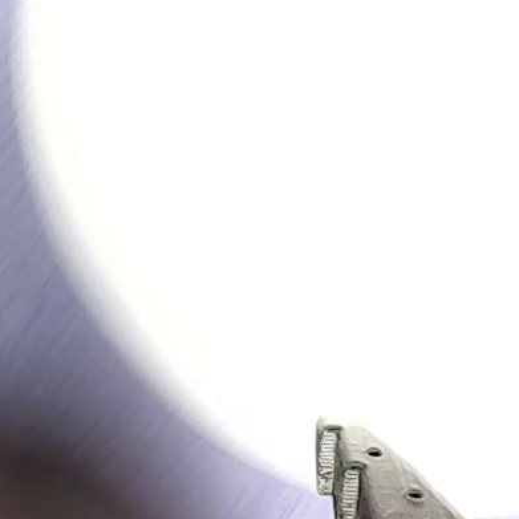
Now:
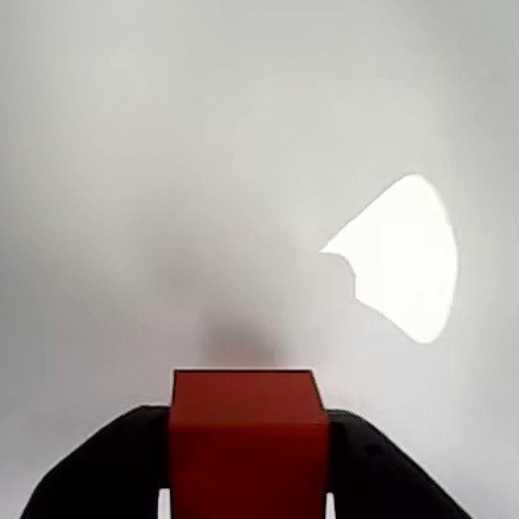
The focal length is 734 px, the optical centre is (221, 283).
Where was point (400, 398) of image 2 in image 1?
out of view
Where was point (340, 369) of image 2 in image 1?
out of view
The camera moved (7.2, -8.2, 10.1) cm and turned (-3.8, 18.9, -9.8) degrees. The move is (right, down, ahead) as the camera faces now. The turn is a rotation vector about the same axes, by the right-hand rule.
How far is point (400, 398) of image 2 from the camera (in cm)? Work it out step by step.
In image 1: out of view, so can't triangulate
Estimated depth ≈ 14.5 cm
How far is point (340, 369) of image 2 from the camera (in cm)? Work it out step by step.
In image 1: out of view, so can't triangulate
Estimated depth ≈ 14.3 cm
